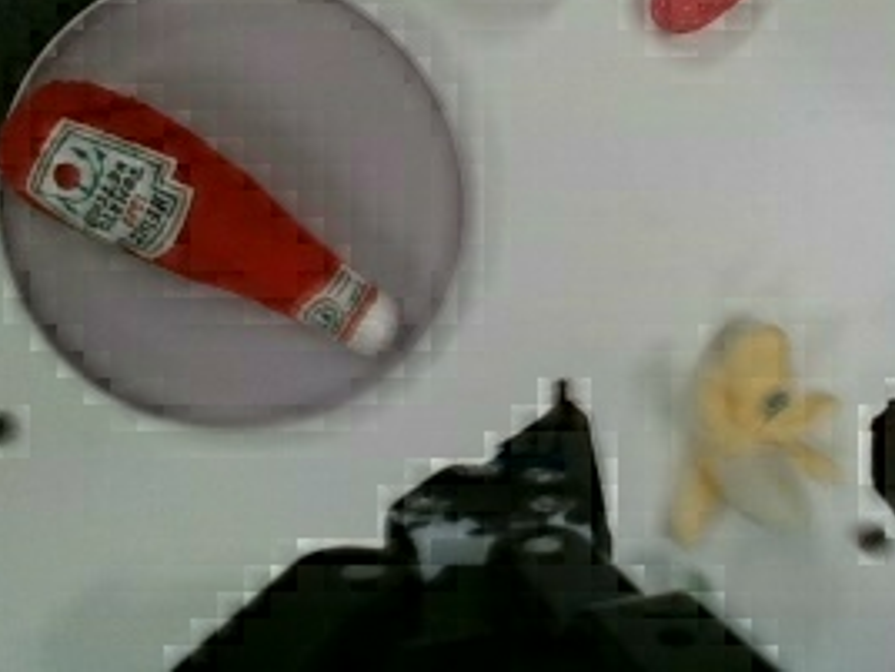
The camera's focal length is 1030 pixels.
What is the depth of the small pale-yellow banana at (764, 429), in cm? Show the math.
Real span ≈ 10.8 cm
Endpoints: (748, 521), (783, 330)
Span in the image = √((783 − 748)² + (521 − 330)²) = 194 px
Depth = focal length × real span / span in the image = 1030 × 10.8 / 194 = 57.3 cm
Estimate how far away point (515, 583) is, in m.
0.103
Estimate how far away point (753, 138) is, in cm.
58.0
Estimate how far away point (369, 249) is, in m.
0.568
